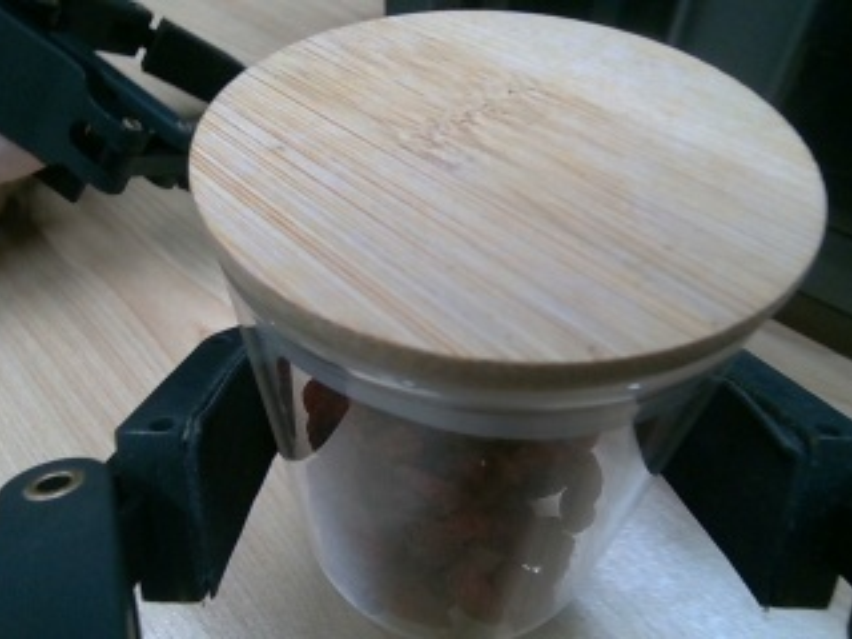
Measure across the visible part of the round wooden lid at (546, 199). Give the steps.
Real span ≈ 6.4 cm
Opposite edges: (195, 199), (824, 199)
Span in the image = 824 - 195 = 629 px
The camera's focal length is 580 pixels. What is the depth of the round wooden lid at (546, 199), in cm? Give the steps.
Distance from the camera = focal length × real span / span in the image = 580 × 6.4 / 629 = 5.9 cm
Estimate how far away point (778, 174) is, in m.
0.06
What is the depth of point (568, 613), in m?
0.12
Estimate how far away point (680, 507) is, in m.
0.14
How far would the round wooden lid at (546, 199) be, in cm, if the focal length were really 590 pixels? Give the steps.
Distance from the camera = focal length × real span / span in the image = 590 × 6.4 / 629 = 6.0 cm
